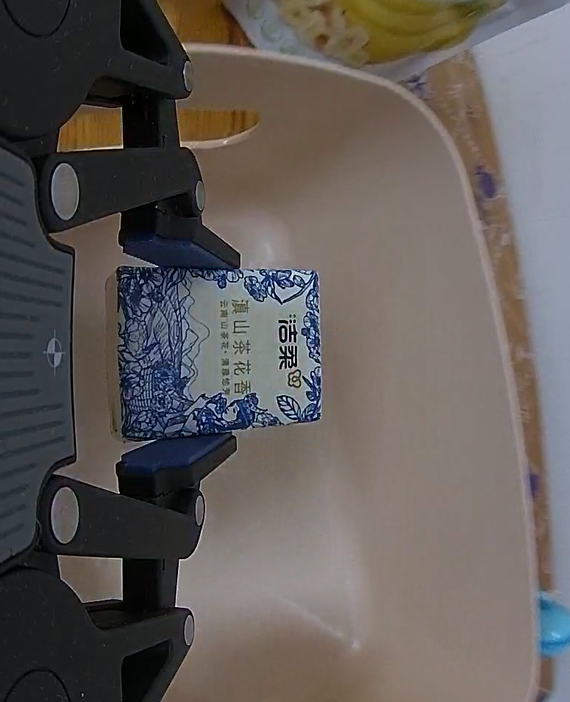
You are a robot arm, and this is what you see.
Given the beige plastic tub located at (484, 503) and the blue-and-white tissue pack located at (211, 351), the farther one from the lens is the beige plastic tub.
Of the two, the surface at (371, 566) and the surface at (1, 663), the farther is the surface at (371, 566).
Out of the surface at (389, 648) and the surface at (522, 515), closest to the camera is the surface at (522, 515).
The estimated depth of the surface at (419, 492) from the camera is 24.6 cm.
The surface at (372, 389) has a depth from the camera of 25.4 cm.
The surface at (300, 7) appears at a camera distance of 24.9 cm.
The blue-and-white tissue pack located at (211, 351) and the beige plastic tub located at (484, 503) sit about 14.3 cm from each other.
